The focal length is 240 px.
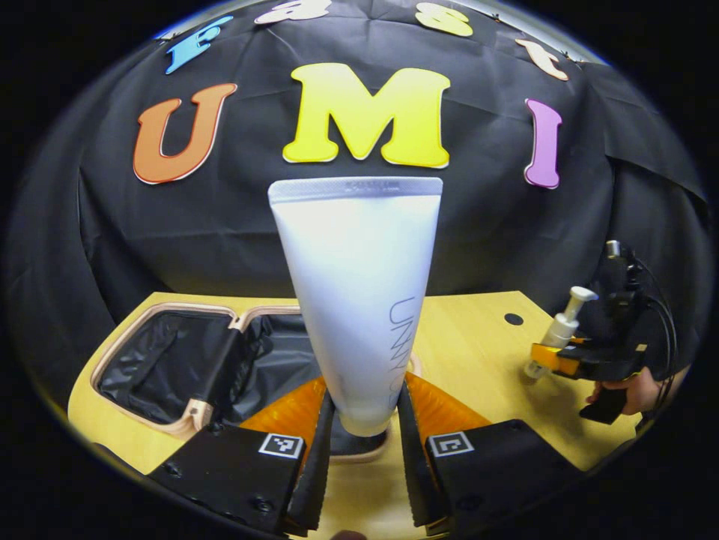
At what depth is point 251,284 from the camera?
53.3 centimetres

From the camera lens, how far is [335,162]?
0.428 metres

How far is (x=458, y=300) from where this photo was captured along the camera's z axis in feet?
1.884

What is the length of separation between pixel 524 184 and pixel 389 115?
386 mm

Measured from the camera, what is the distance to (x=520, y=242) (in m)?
0.545

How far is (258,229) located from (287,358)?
0.306 metres

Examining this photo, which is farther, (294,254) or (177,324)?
(177,324)

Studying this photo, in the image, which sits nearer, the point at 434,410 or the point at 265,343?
the point at 434,410

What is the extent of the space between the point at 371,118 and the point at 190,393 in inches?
24.51

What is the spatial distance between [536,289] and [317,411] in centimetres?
81.9

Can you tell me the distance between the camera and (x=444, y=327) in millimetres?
476

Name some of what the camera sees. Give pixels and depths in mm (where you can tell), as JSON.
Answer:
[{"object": "open beige suitcase", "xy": [135, 328]}, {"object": "pump bottle", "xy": [559, 334], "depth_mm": 233}, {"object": "white tube", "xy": [359, 292], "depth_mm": 63}]

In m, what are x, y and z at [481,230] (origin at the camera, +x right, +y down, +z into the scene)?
(0.295, -0.110, 0.517)

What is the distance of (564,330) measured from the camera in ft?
0.747

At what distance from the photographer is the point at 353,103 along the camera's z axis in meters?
0.366

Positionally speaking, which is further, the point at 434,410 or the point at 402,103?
the point at 402,103

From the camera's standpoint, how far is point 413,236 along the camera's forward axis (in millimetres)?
59

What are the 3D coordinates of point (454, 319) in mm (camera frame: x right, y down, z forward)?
(216, 129, 500)
